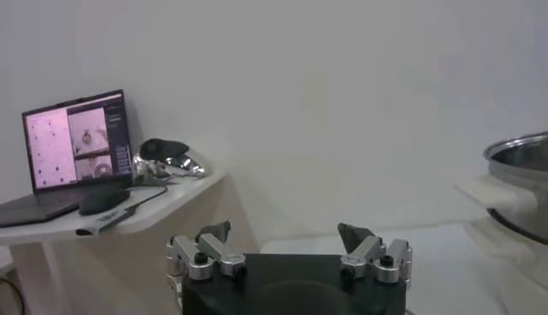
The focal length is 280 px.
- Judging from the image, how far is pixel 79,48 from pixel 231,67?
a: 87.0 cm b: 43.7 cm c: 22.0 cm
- b
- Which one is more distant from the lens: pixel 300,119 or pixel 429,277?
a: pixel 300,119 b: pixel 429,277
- a
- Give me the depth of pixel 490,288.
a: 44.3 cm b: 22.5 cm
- a
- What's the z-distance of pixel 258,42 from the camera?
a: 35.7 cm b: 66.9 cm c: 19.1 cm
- b
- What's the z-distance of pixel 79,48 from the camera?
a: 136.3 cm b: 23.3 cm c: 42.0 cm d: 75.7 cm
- d
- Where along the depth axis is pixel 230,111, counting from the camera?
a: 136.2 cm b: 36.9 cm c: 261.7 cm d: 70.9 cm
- d
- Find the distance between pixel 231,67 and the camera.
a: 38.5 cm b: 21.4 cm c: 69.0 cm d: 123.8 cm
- c
